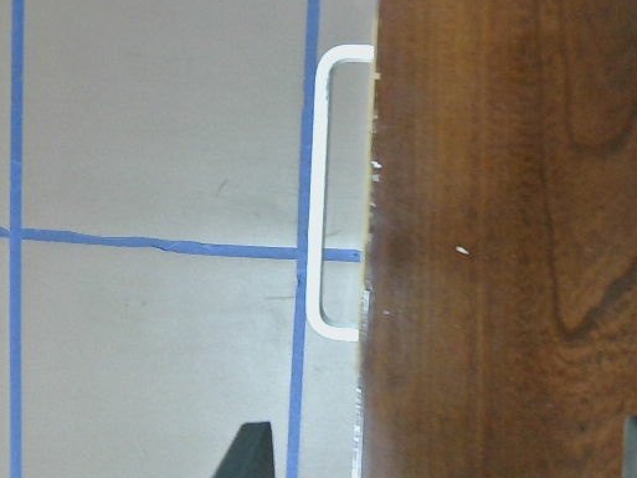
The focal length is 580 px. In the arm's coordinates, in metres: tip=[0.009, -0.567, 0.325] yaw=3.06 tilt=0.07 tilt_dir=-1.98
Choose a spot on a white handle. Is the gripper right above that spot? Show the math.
White handle: pixel (340, 55)
Where the gripper would land: (423, 332)
Gap right in the picture ≈ -0.054 m
Gap up in the picture ≈ 0.182 m
Picture right, in the arm's axes = (cos(yaw), sin(yaw)) = (cos(3.06), sin(3.06)) = (-0.997, 0.082)
Picture up, in the arm's axes = (-sin(yaw), cos(yaw)) = (-0.082, -0.997)
Move = gap right * picture right + gap up * picture up = -0.054 * (-0.997, 0.082) + 0.182 * (-0.082, -0.997) = (0.039, -0.186) m
New position = tip + move = (0.009, -0.567) + (0.039, -0.186) = (0.048, -0.753) m
Length of the move = sqrt(0.039^2 + (-0.186)^2) = 0.190 m
Lined up (within 0.02 m)? 0.190 >= 0.02, so no
